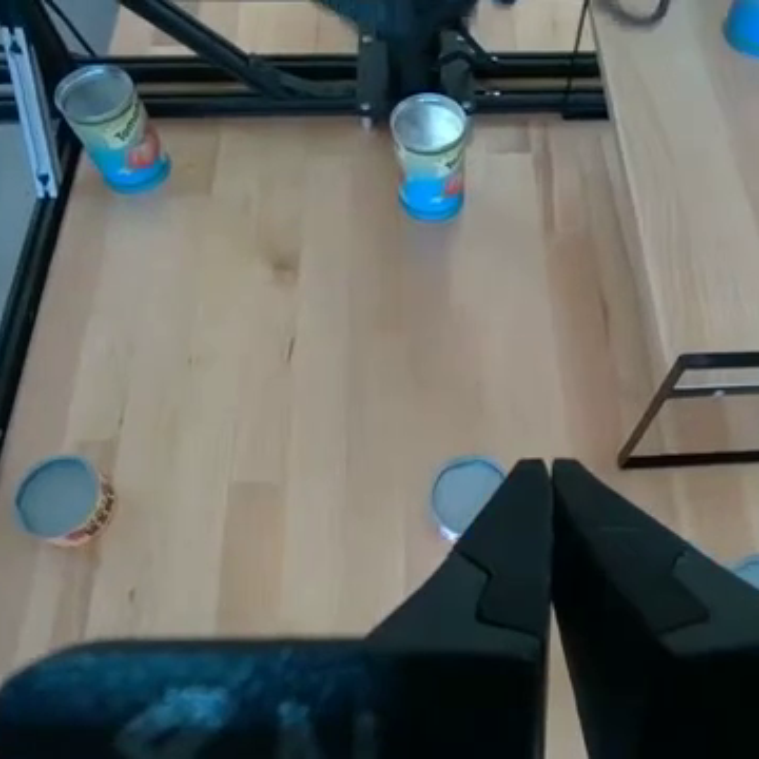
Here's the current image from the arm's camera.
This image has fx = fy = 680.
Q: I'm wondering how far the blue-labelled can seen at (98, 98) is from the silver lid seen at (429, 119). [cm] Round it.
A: The distance is about 30 centimeters.
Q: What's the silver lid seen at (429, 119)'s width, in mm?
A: The silver lid seen at (429, 119): about 68 millimeters.
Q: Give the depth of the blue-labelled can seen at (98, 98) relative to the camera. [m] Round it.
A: 0.61 meters, roughly.
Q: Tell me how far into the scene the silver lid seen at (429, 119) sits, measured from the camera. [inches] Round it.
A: The camera is 24 inches from the silver lid seen at (429, 119).
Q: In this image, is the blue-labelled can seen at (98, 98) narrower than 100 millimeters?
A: yep
